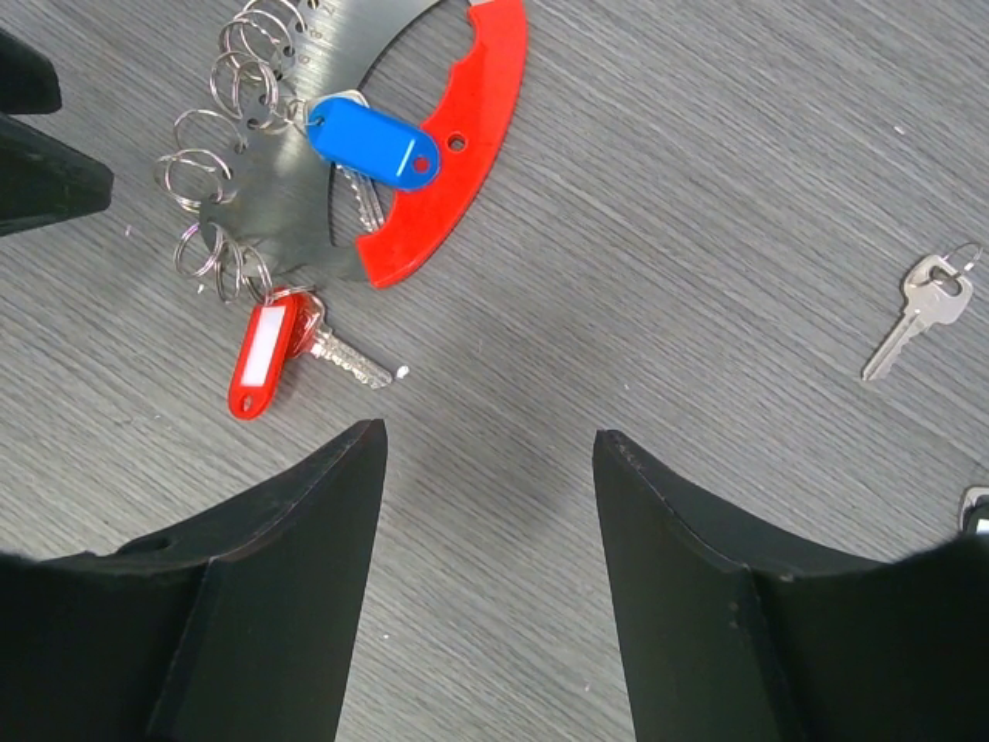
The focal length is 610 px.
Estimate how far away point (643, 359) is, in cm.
22.2
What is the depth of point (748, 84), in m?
0.223
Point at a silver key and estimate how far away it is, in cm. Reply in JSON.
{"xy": [932, 305], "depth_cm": 22.2}
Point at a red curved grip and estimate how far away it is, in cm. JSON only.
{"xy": [469, 124], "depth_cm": 21.8}
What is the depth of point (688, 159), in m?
0.223
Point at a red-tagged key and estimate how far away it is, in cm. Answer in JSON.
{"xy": [266, 347], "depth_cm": 21.0}
